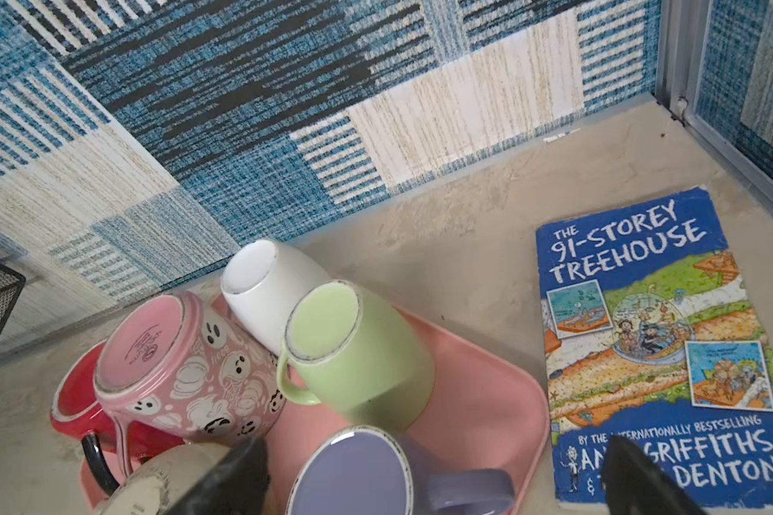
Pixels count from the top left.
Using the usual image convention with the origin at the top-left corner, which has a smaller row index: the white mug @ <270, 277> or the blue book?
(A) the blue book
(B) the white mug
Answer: B
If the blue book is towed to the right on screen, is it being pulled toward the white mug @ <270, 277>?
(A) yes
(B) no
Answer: B
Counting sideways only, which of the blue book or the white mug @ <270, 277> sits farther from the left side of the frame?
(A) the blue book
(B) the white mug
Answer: A
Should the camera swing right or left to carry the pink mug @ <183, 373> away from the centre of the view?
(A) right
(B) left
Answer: A
